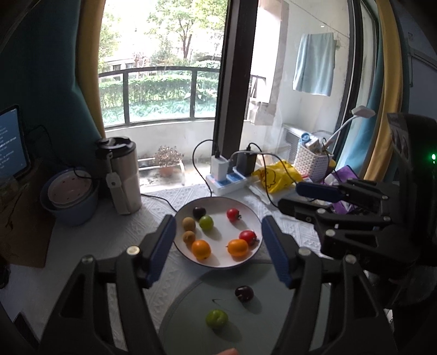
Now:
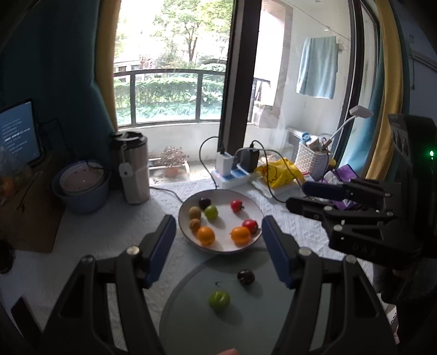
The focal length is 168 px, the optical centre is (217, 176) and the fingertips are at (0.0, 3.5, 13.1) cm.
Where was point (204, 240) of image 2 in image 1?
[199, 255]
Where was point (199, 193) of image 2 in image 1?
[193, 202]
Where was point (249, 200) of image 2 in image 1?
[246, 208]
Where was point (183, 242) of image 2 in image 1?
[177, 256]
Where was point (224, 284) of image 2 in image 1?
[221, 302]
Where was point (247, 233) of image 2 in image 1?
[245, 246]
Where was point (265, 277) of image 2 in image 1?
[264, 291]
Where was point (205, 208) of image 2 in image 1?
[199, 218]
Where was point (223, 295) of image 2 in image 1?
[221, 313]
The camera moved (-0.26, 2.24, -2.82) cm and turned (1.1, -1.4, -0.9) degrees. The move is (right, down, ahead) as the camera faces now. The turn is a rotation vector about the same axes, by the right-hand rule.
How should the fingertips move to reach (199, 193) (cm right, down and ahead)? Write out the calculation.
Same point in image 1: (193, 202)
Lens distortion: small
Corrected for the turn = (193, 202) rotated by (-1.1, 1.4, 0.9) degrees = (197, 205)
Disparity in y = 205 - 193 = 12 px
Pixels from centre = 205 - 176 = 29 px
Depth = (focal length × move down - pixels from centre × move ahead) / disparity = (168 × 2.24 - 29 × (-2.82)) / 12 = (376.32 - (-81.78)) / 12 = 458.1 / 12 = 38.2 cm
Right of the camera = (x - centre x) × depth / focal length = (199 - 217) × 38.2 / 168 = -4.1 cm
Down from the camera = (y - centre y) × depth / focal length = (193 - 176) × 38.2 / 168 = 3.9 cm
Offset = (right, down, depth) - fingertips = (-4.1, 3.9, 38.2) - (0.0, 3.5, 13.1) = (-4.1, 0.4, 25.1) cm
Would the fingertips close on that exact spot? no
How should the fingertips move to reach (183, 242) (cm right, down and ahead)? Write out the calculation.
Same point in image 1: (177, 256)
Lens distortion: too large to triangulate
Depth by eye ≈ 30.2 cm
Right of the camera ≈ -6.6 cm
Down from the camera ≈ 12.9 cm
Offset = (right, down, depth) - fingertips = (-6.6, 12.9, 30.2) - (0.0, 3.5, 13.1) = (-6.6, 9.4, 17.1) cm
Would the fingertips close on that exact spot? no
